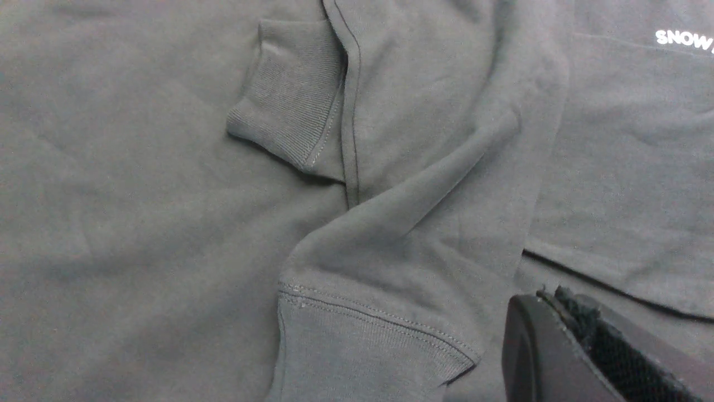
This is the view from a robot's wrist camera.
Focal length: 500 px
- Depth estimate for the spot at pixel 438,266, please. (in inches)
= 11
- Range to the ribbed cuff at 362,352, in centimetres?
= 26
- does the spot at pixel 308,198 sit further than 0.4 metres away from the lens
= no
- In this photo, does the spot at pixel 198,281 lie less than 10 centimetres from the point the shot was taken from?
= no
